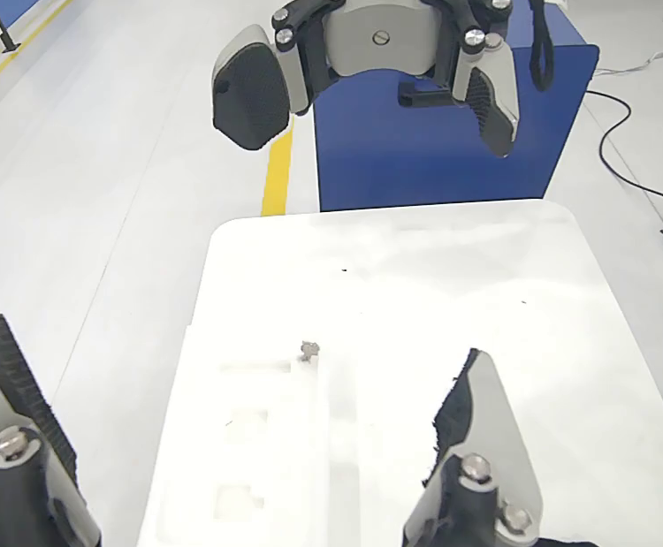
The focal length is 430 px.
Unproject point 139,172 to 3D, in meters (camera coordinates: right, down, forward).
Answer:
(-0.923, -0.498, 1.988)

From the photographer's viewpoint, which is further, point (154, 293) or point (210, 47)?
point (210, 47)

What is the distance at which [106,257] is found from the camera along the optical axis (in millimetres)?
1609

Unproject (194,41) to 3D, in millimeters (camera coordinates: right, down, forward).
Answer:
(-949, -1629, 3015)

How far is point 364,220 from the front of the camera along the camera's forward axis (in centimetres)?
77.7

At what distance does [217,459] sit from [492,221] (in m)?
0.58

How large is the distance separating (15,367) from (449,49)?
0.23m

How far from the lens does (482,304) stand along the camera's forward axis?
644 mm

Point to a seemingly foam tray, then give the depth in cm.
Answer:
(291, 511), 41.3 cm

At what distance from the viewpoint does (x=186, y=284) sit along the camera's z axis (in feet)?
4.91

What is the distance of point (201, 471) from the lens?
442mm

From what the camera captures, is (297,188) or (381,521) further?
(297,188)

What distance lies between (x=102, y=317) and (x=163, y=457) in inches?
45.00

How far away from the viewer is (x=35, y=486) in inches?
2.51

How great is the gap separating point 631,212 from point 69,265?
6.951 ft

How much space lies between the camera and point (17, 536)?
0.06m

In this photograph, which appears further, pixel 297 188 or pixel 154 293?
pixel 297 188

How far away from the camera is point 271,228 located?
0.78 meters
